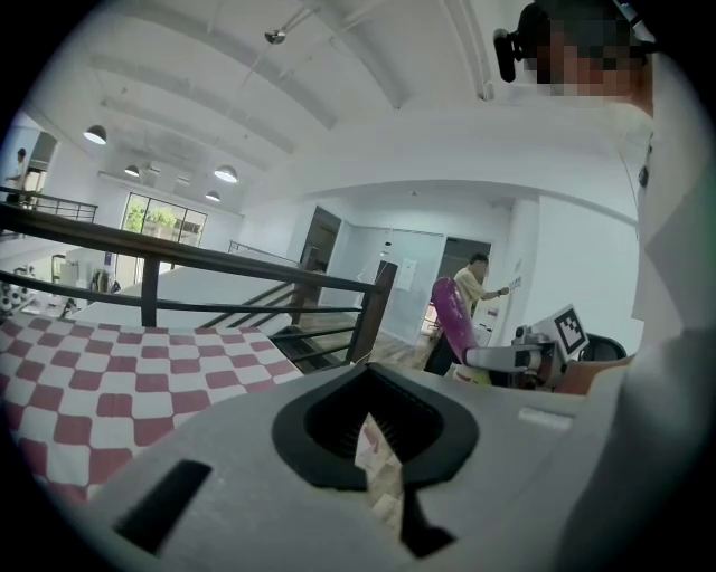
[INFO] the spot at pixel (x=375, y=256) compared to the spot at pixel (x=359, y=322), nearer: the spot at pixel (x=359, y=322)
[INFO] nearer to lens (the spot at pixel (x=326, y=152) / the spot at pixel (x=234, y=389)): the spot at pixel (x=234, y=389)
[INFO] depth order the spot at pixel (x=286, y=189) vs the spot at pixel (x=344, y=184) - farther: the spot at pixel (x=286, y=189)
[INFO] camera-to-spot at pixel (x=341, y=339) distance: 2.79 m
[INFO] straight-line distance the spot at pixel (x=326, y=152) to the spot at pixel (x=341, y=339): 3.35 m
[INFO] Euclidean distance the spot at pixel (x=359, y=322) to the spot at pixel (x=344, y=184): 1.87 m
